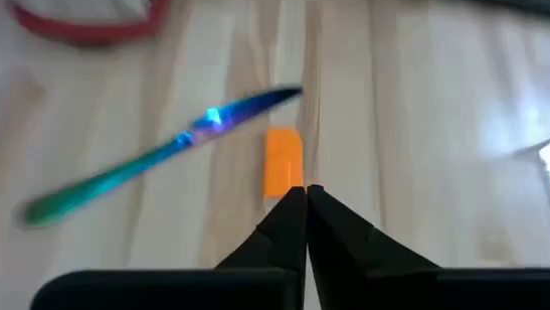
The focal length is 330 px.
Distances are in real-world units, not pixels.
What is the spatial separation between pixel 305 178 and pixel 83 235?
0.16 meters

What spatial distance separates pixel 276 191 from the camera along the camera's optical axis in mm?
252

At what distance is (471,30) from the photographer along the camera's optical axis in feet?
1.19

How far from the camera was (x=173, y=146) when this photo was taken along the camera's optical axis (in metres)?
0.26

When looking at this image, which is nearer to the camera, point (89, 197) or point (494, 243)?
point (89, 197)

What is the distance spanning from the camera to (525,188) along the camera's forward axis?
0.29 meters

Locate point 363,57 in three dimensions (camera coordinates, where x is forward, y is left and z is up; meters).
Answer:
(0.322, -0.088, 0.096)

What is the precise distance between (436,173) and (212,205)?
0.636ft

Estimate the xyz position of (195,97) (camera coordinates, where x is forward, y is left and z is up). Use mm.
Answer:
(276, 66, 48)

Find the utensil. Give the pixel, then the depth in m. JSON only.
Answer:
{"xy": [152, 157], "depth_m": 0.250}

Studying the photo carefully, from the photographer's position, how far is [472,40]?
35.7cm

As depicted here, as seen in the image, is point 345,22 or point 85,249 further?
point 345,22

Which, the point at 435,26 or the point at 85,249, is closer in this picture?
the point at 85,249

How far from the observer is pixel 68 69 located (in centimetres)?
26.6

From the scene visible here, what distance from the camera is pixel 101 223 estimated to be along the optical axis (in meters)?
0.23

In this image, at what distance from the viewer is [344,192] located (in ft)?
0.87

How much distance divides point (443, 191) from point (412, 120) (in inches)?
2.77

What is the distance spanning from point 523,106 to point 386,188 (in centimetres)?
19.3
